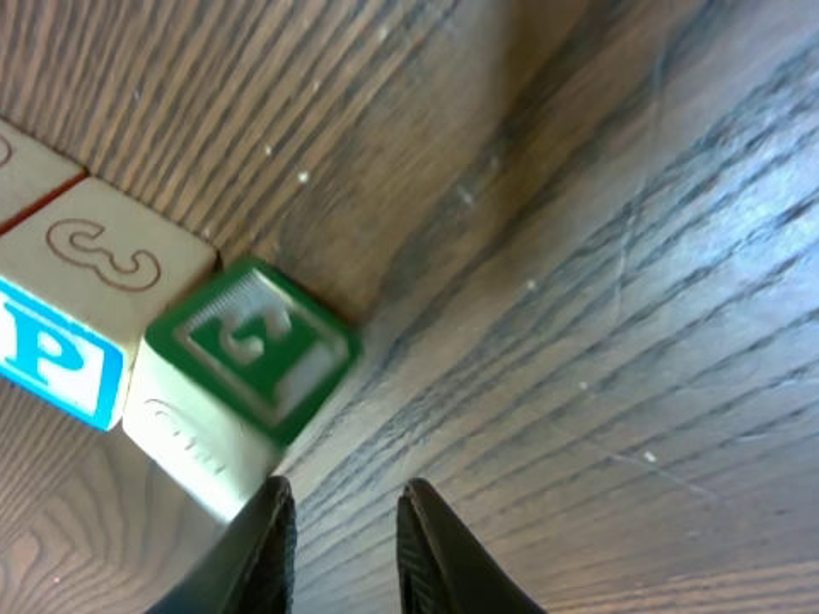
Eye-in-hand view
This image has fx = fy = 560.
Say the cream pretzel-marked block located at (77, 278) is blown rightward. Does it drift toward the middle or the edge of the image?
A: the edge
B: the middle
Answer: B
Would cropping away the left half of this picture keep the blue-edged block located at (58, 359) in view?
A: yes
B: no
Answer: B
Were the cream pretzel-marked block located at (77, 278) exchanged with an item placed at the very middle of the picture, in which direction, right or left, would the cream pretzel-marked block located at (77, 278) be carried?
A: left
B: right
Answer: B
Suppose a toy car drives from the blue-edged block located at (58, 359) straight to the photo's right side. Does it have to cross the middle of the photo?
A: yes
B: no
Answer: A
